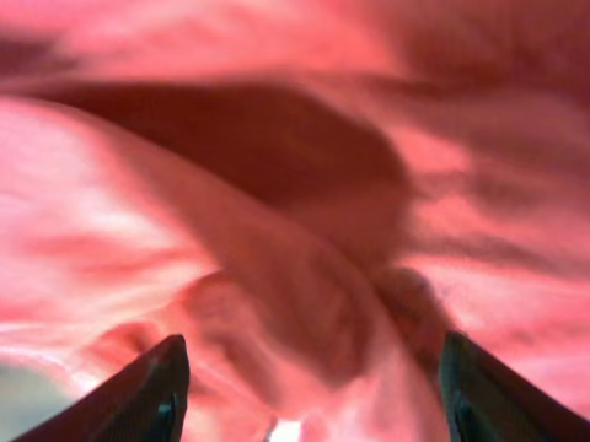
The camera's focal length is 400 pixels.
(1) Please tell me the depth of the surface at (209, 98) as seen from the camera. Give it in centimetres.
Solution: around 15.0 cm
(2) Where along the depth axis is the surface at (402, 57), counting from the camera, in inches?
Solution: around 5.2 in
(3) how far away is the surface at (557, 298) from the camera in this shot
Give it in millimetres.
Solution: around 140 mm
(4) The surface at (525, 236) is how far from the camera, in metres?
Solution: around 0.137 m
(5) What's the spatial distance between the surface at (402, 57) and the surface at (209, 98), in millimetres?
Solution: around 71 mm
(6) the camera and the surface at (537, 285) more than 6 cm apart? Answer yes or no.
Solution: yes
